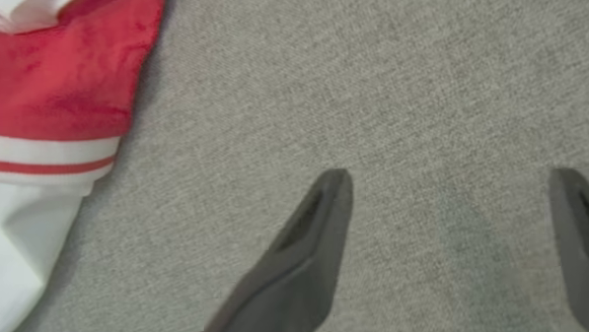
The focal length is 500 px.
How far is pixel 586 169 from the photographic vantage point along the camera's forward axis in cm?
10.0

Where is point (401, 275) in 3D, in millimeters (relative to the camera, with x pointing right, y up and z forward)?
(28, -29, 130)

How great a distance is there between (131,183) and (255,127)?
58 millimetres

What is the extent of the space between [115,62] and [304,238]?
0.115 metres

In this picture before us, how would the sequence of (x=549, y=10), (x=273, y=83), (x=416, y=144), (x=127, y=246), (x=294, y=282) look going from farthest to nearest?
(x=127, y=246) → (x=273, y=83) → (x=416, y=144) → (x=549, y=10) → (x=294, y=282)

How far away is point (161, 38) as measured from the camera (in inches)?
7.20

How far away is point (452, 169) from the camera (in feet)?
0.392

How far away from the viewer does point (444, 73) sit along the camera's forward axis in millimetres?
120

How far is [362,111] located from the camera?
0.441 feet

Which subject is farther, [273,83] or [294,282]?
[273,83]

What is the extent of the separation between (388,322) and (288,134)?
0.196ft

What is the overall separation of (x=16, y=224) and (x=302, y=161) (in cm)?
10.4

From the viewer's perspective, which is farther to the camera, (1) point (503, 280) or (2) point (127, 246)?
(2) point (127, 246)

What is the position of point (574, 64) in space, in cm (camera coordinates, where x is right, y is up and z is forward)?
(6.2, 2.3, 10.0)

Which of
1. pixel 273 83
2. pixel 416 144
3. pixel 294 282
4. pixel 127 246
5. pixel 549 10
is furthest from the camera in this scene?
pixel 127 246

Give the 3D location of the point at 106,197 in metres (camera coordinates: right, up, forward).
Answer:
(-0.064, -0.011, 0.201)

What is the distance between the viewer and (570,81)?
10.1cm

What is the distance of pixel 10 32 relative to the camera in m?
0.194

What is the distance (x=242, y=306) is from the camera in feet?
0.254

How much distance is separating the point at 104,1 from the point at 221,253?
8.8 cm

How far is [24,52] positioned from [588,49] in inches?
6.97

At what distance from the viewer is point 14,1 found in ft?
0.563

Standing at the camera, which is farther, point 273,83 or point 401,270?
point 273,83
